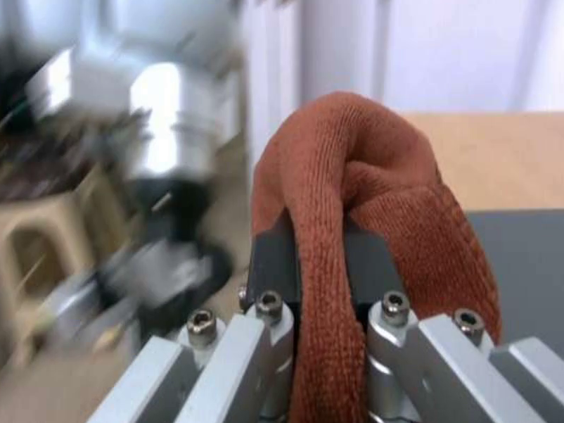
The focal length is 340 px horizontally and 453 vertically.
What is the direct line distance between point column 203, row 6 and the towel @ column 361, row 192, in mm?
234
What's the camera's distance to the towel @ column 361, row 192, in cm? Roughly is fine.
13
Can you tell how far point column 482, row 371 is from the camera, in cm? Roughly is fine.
7
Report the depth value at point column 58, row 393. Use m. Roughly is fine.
1.09
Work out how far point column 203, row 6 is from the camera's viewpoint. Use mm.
298
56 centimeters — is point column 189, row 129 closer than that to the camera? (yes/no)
yes
